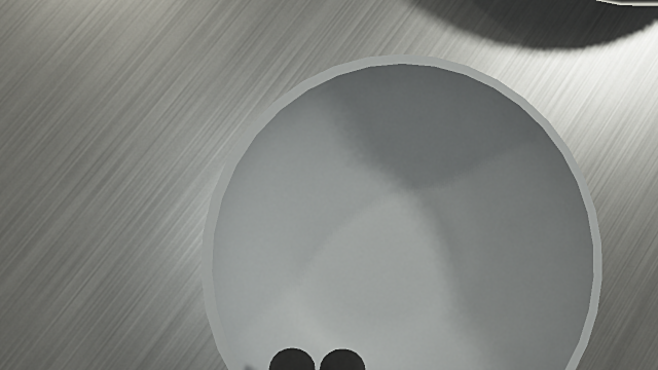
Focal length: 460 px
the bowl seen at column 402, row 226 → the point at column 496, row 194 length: 4cm
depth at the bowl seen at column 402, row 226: 17cm
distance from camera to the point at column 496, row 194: 17cm
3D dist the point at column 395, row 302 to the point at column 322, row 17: 11cm
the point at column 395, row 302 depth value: 17cm
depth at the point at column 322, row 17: 18cm
